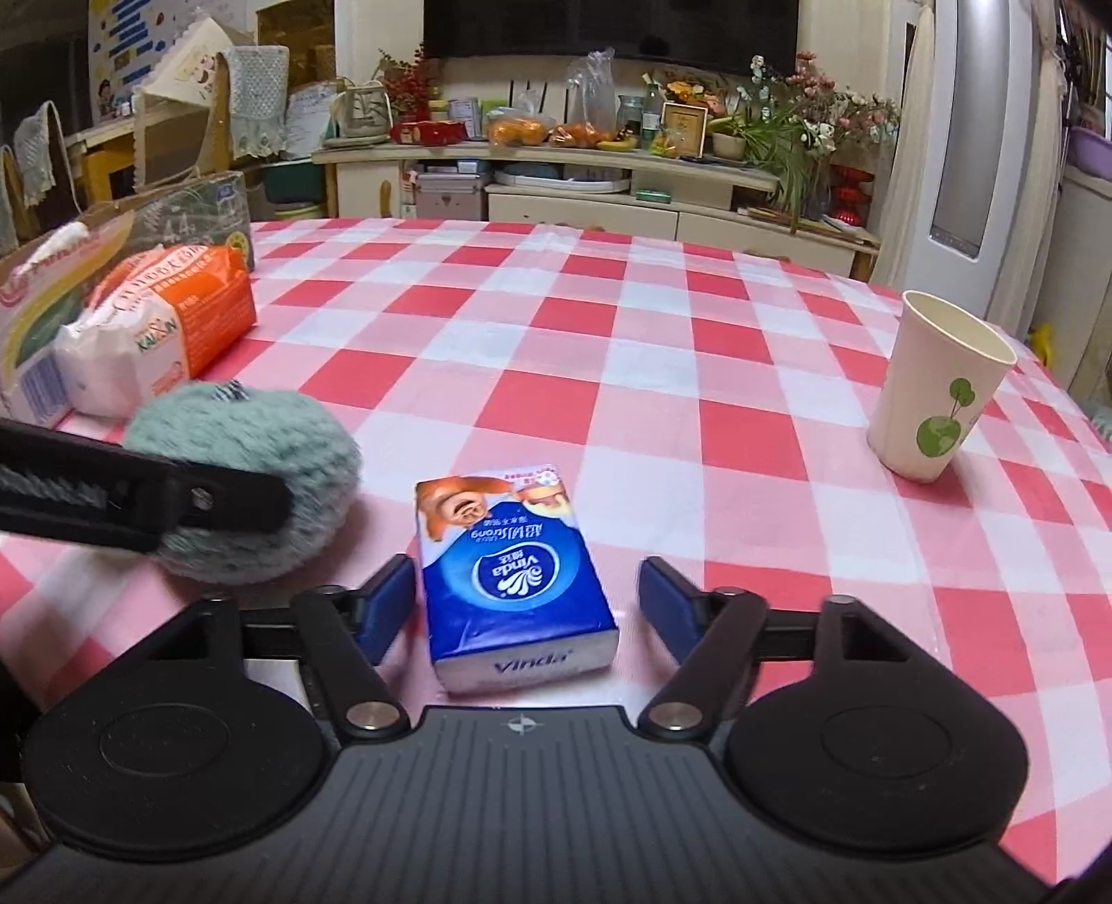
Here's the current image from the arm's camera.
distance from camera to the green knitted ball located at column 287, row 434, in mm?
About 152 mm.
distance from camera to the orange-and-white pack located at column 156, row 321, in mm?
About 226 mm.
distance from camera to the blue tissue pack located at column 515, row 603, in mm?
About 119 mm.
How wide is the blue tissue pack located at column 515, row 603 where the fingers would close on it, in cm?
About 4.2 cm.
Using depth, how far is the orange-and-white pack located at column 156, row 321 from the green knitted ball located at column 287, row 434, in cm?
About 15.9 cm.
